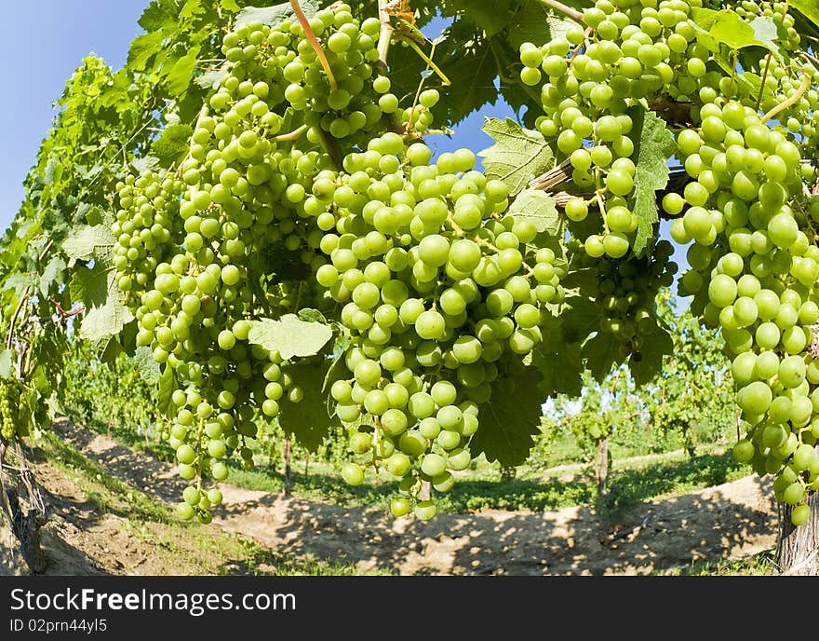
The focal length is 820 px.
**Question:** which is deeper point 450,192 or point 336,66
**Answer:** point 336,66

**Question:** Checking: how far is the green leaf @ 649,170 from the grape stem @ 763,81?
**Answer:** 6.9 centimetres

**Question:** How far into the scene is the grape stem @ 763,81, counting from the camera?
**Answer:** 40.4 centimetres

**Question:** So how far is point 336,66 from point 630,275?
**Answer:** 22.2 centimetres

**Question:** Find the depth of point 527,409.
**Answer:** 50.4 centimetres

**Question:** If I'm looking through this camera, how far away is the green leaf @ 649,170?
**Answer:** 41.1 centimetres

**Question:** So is point 630,275 further from the camera than 21 centimetres, would you say?
**Answer:** yes

